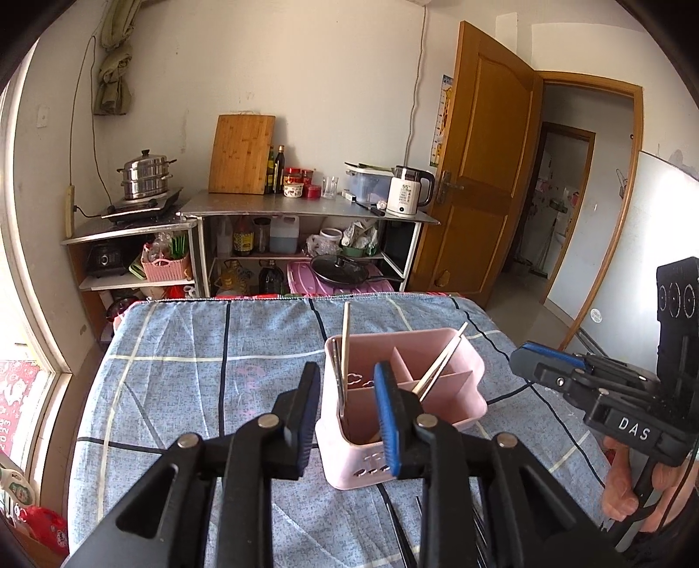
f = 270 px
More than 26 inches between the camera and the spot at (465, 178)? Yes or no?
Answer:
yes
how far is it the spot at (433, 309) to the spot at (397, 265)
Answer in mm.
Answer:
989 millimeters
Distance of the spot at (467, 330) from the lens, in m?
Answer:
0.519 meters
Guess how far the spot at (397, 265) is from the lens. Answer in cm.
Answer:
152.6 centimeters
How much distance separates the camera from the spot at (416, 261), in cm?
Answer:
152.6 centimeters
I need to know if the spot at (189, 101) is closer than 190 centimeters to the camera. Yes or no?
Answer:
yes
